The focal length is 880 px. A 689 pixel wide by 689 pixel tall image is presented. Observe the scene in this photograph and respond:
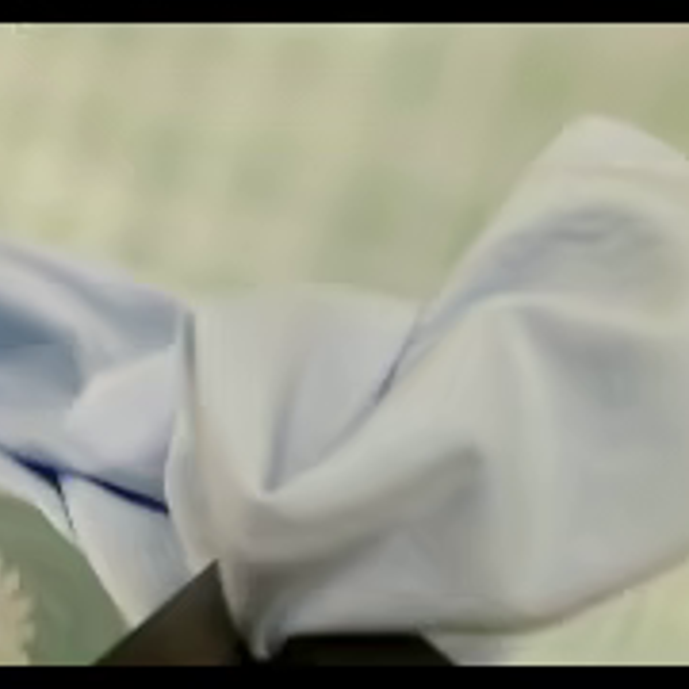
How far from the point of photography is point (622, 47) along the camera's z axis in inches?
19.22

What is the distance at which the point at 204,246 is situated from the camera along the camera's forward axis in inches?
23.29

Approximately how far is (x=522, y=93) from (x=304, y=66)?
5.80 inches

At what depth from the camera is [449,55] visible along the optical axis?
0.530 metres

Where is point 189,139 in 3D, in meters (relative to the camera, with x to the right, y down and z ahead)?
(-0.109, -0.144, 0.616)

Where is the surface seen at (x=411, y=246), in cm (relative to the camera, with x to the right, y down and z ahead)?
(3.9, -5.7, 52.7)

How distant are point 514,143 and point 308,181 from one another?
130mm

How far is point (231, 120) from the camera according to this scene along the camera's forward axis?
0.600 metres

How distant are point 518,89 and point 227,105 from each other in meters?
0.201

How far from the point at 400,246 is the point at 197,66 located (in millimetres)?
219

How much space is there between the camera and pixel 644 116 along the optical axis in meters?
0.480

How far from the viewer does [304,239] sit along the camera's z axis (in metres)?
0.559

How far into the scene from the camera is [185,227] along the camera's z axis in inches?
23.71

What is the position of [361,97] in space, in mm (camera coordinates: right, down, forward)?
(10, -152, 554)

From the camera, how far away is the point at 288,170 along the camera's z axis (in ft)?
1.875

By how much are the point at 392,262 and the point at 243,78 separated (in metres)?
0.177

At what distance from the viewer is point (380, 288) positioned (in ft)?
1.739

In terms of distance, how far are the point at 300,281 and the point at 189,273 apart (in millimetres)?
86
